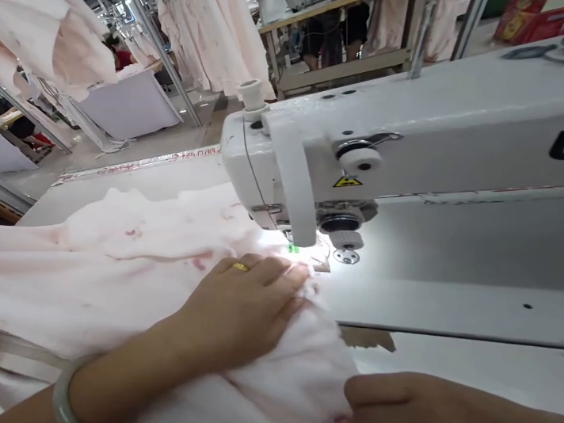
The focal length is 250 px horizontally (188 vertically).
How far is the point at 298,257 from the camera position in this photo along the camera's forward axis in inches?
12.65

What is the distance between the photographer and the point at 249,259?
0.271 meters

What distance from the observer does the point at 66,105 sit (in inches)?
65.18

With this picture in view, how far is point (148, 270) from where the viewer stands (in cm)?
30.5

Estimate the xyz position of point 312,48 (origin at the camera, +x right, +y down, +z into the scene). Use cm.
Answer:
(28.5, -182.4, 218.4)

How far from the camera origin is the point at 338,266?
323mm

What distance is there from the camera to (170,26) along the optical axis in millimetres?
1723

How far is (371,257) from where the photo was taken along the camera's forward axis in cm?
33.0

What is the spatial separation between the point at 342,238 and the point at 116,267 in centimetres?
26.7

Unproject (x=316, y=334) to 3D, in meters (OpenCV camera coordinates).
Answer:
(0.021, 0.134, 0.262)

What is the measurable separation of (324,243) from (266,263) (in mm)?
95

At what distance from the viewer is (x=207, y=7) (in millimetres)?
810

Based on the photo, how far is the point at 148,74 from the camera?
1649 mm

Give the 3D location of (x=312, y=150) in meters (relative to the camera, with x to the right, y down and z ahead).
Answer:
(0.016, -0.045, 0.154)
